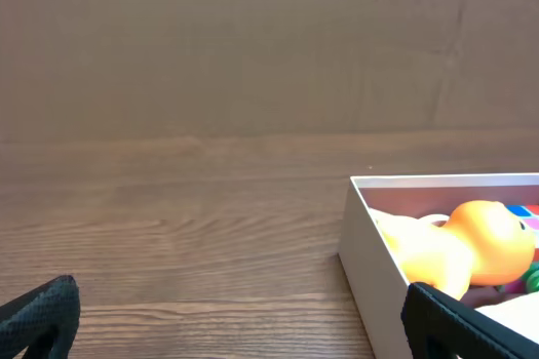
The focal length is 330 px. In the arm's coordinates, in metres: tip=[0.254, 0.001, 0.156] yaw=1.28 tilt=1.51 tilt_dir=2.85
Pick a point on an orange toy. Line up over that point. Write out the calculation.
Orange toy: pixel (484, 241)
Spot straight below the gripper: below the image
Gap right in the image ≈ 0.184 m
Gap up in the image ≈ 0.129 m
Image right, in the arm's axes = (cos(yaw), sin(yaw)) = (cos(1.28), sin(1.28)) = (0.287, 0.958)
Image up, in the arm's axes = (-sin(yaw), cos(yaw)) = (-0.958, 0.287)
Move = gap right × image right + gap up × image up = 0.184 × (0.287, 0.958) + 0.129 × (-0.958, 0.287) = (-0.071, 0.213) m
Goal = tip + move = (0.254, 0.001) + (-0.071, 0.213) = (0.183, 0.214) m
Distance to move = √((-0.071)² + 0.213²) = 0.225 m
Lined up to begin with (within 0.02 m)? 0.225 ≥ 0.02, so no
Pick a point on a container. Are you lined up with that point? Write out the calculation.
Container: pixel (364, 250)
Spot straight below the gripper: below the image
Gap right in the image ≈ 0.094 m
Gap up in the image ≈ 0.129 m
Image right, in the arm's axes = (cos(yaw), sin(yaw)) = (cos(1.28), sin(1.28)) = (0.287, 0.958)
Image up, in the arm's axes = (-sin(yaw), cos(yaw)) = (-0.958, 0.287)
Move = gap right × image right + gap up × image up = 0.094 × (0.287, 0.958) + 0.129 × (-0.958, 0.287) = (-0.097, 0.127) m
Goal = tip + move = (0.254, 0.001) + (-0.097, 0.127) = (0.157, 0.128) m
Distance to move = √((-0.097)² + 0.127²) = 0.160 m
Lined up (within 0.02 m)? 0.160 ≥ 0.02, so no
